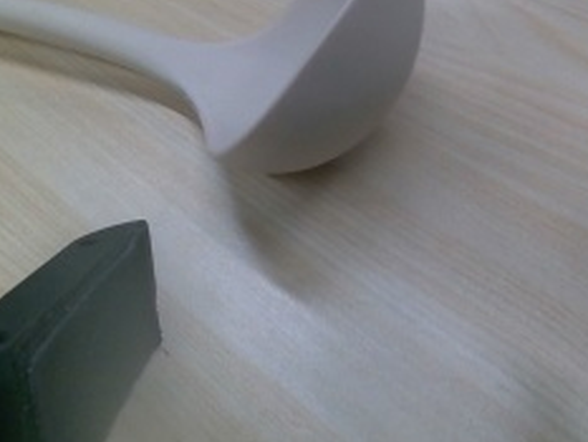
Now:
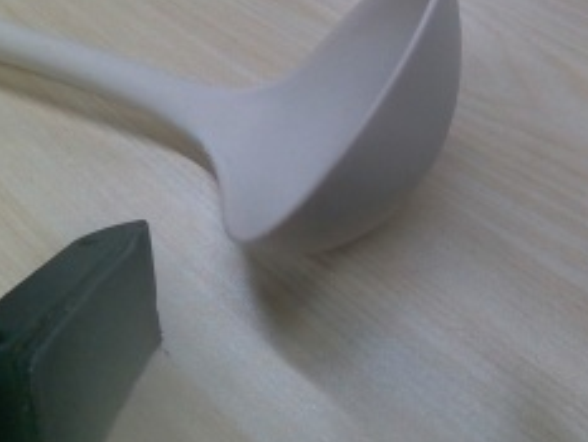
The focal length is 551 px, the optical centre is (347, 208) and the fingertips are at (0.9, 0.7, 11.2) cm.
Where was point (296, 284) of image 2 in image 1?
[277, 214]
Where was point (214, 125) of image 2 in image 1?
[194, 74]
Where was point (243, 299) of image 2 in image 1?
[228, 231]
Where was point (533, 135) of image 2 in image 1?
[500, 76]
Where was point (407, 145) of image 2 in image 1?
[368, 74]
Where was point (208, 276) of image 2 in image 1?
[194, 213]
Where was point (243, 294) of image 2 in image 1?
[228, 226]
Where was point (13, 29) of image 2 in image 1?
out of view
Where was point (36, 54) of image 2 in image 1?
[23, 20]
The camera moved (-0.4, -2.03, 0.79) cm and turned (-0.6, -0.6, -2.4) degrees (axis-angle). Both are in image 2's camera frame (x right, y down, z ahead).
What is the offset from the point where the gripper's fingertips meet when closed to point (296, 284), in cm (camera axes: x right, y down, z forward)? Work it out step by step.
Match in image 1: (277, 214)
Lens distortion: small
Without the rotation = (277, 214) rotated by (0.6, 0.6, 2.4) degrees = (283, 205)
Parallax in y = 205 - 284 = -79 px
Pixels from centre = 205 - 208 = -3 px
Depth = (focal length * move down - pixels from centre * move ahead) / parallax = (551 * (-2.03) - (-3) * 0.79) / (-79) = (-1118.53 - (-2.37)) / (-79) = -1116.16 / (-79) = 14.1 cm
Right of the camera = (x - centre x) * depth / focal length = (296 - 347) * 14.1 / 551 = -1.3 cm
Down from the camera = (y - centre y) * depth / focal length = (284 - 208) * 14.1 / 551 = 1.9 cm
Offset = (right, down, depth) - fingertips = (-1.3, 1.9, 14.1) - (0.9, 0.7, 11.2) = (-2.2, 1.2, 2.9) cm
If I closed now, would that point be between the fingertips? no
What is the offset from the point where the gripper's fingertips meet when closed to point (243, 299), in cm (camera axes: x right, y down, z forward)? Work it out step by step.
Match in image 1: (228, 231)
Lens distortion: small
Without the rotation = (228, 231) rotated by (0.6, 0.6, 2.4) degrees = (233, 220)
Parallax in y = 220 - 299 = -79 px
Pixels from centre = 220 - 208 = 12 px
Depth = (focal length * move down - pixels from centre * move ahead) / parallax = (551 * (-2.03) - 12 * 0.79) / (-79) = (-1118.53 - 9.48) / (-79) = -1128.01 / (-79) = 14.3 cm
Right of the camera = (x - centre x) * depth / focal length = (243 - 347) * 14.3 / 551 = -2.7 cm
Down from the camera = (y - centre y) * depth / focal length = (299 - 208) * 14.3 / 551 = 2.4 cm
Offset = (right, down, depth) - fingertips = (-2.7, 2.4, 14.3) - (0.9, 0.7, 11.2) = (-3.6, 1.7, 3.1) cm
If I closed now, would that point be between the fingertips? no
